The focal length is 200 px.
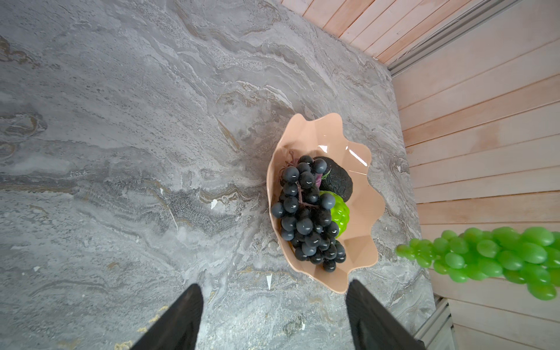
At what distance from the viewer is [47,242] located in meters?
0.17

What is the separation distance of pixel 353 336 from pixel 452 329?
806 mm

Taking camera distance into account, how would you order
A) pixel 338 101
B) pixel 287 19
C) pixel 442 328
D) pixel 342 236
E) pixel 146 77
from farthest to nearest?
pixel 442 328
pixel 338 101
pixel 287 19
pixel 342 236
pixel 146 77

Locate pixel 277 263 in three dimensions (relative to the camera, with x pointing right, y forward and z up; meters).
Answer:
(0.005, 0.297, -0.117)

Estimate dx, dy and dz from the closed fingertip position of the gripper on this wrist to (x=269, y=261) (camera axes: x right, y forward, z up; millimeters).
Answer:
(-6, 196, -61)

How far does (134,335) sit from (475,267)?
375 millimetres

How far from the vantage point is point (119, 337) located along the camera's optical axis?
18.8 cm

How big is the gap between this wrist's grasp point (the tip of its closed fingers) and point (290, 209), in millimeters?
132

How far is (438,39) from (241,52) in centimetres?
63.5

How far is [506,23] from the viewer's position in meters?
0.50

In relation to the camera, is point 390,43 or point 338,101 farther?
point 390,43

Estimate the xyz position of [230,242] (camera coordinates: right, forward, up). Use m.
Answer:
(-0.059, 0.263, -0.077)

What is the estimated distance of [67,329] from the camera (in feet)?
0.56

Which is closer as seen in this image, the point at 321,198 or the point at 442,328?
the point at 321,198

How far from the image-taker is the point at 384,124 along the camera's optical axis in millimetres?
569

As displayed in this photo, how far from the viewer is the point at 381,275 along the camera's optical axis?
0.44m

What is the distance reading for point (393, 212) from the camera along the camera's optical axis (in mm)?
513

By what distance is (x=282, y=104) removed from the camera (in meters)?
0.36

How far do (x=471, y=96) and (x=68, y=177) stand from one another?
0.87 m

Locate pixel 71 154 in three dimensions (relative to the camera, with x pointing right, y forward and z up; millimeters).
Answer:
(-197, 191, 24)

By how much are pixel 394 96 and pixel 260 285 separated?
2.219 feet

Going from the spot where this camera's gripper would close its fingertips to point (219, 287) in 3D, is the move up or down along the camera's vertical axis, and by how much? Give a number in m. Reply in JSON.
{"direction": "down", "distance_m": 0.074}

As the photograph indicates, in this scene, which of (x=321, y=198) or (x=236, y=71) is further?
(x=236, y=71)

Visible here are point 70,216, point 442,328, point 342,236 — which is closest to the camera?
point 70,216

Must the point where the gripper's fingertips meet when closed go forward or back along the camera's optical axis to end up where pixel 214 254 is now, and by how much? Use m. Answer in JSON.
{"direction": "forward", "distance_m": 0.155}

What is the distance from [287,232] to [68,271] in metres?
0.21

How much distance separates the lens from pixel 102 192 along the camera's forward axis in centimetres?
19.9
